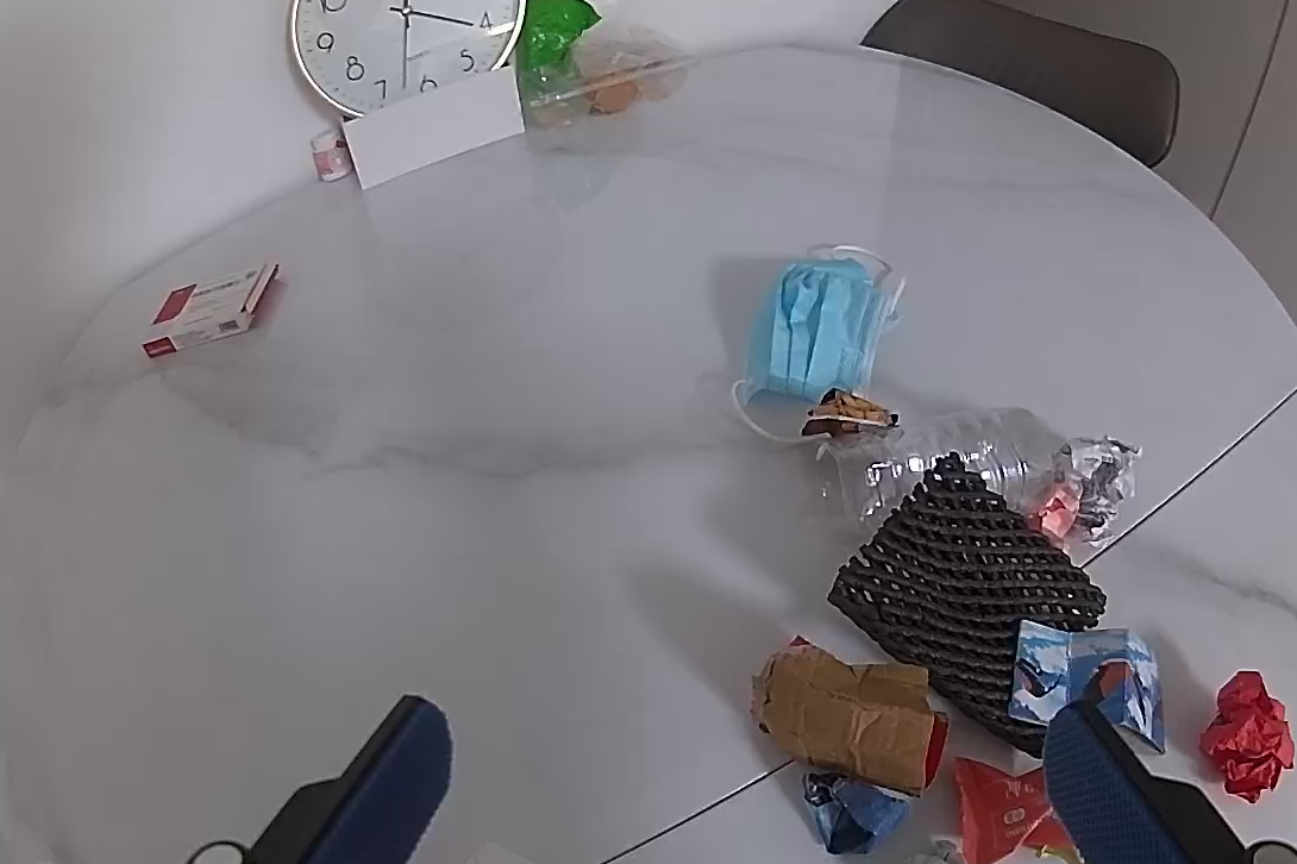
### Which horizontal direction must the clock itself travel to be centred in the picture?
right

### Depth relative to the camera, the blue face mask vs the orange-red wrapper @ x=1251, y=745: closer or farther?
farther

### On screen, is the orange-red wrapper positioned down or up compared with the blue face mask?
down

